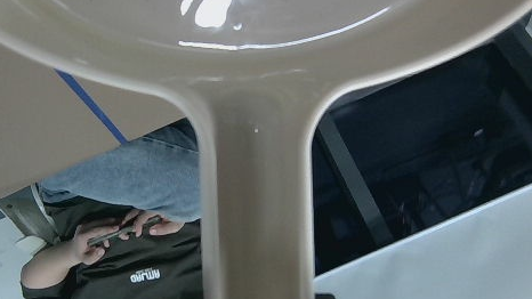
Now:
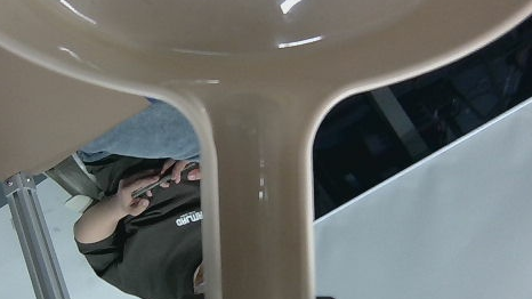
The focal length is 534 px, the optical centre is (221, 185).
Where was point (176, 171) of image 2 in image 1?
[138, 223]
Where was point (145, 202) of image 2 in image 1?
[101, 251]
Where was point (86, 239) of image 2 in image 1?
[32, 283]
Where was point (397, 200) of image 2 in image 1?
[358, 285]
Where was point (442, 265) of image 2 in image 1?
out of view
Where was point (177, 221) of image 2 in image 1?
[131, 277]
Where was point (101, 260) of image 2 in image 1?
out of view
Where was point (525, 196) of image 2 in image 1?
[483, 296]
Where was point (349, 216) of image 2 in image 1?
hidden
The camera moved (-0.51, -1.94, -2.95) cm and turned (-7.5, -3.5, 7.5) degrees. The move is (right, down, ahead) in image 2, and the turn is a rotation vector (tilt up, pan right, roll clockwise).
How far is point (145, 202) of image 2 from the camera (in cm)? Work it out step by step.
In image 1: (101, 251)
Lens distortion: small
With the camera's turn undone = (101, 251) rotated by (7.5, 3.5, -7.5) degrees = (141, 193)
Parallax in y = 193 − 202 = -9 px, too small to triangulate
Estimated depth ≈ 116.4 cm
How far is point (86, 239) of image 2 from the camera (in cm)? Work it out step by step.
In image 1: (32, 283)
Lens distortion: small
With the camera's turn undone = (32, 283) rotated by (7.5, 3.5, -7.5) degrees = (80, 232)
Parallax in y = 232 − 239 = -7 px, too small to triangulate
Estimated depth ≈ 132.4 cm
